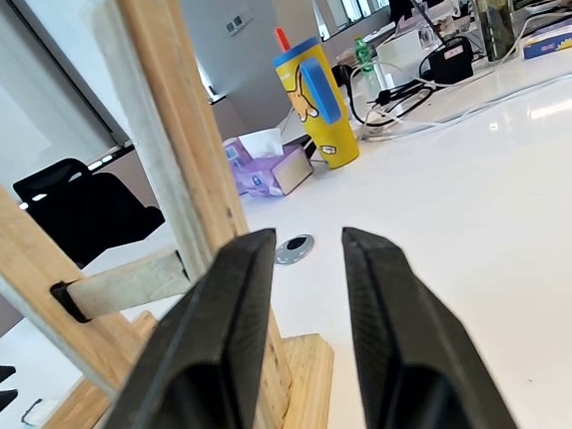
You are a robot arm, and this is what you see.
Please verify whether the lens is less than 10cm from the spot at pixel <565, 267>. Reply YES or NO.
NO
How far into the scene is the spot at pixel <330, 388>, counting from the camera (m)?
0.192m
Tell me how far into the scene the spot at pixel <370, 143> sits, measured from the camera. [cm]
58.9cm
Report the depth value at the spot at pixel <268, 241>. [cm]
9.2cm
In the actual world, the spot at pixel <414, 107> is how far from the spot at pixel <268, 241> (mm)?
641mm
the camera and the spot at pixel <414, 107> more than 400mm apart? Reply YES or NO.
YES
